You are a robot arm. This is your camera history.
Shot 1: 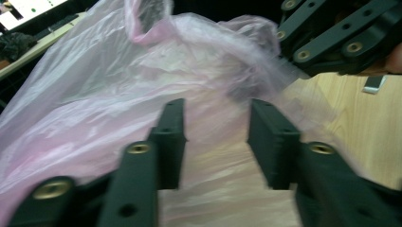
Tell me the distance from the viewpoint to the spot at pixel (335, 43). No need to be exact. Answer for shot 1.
About 4 inches.

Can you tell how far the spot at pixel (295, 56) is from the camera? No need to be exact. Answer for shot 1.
About 5 inches.

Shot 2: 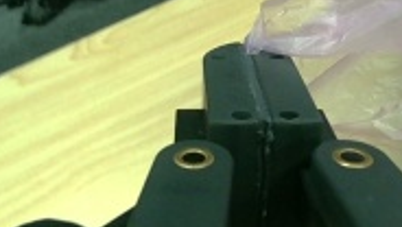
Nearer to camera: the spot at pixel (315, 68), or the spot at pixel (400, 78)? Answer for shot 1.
The spot at pixel (315, 68).

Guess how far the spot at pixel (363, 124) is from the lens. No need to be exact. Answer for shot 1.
About 13 inches.

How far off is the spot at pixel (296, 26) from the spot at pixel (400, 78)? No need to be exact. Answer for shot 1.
About 15 inches.

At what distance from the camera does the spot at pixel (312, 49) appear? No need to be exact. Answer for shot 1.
About 5 inches.

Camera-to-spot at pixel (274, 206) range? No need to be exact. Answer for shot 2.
About 3 inches.

